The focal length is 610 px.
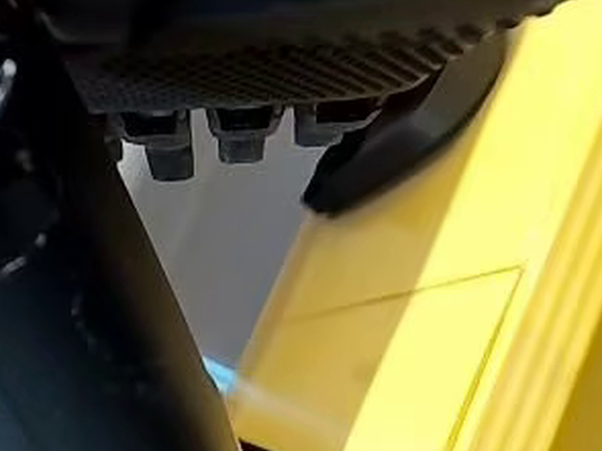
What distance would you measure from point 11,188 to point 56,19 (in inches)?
0.69

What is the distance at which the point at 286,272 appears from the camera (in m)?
0.72

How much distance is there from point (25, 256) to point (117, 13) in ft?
0.08

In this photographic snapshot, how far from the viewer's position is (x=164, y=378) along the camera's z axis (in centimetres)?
6.9

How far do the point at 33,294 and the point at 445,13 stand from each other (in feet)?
0.17

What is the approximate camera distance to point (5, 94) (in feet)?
0.18

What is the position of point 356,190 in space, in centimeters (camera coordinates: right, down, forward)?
(5.2, -3.2, 64.0)

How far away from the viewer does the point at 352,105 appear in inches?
4.31

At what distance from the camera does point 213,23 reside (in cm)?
6.4

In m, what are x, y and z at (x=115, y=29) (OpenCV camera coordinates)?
(-0.019, -0.020, 0.063)

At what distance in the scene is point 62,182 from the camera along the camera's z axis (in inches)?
2.31

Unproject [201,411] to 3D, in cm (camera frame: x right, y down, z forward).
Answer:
(-1.2, 2.3, 7.5)

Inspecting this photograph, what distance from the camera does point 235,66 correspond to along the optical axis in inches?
2.94

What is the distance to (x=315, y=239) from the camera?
70.8 centimetres

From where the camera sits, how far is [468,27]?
74 mm
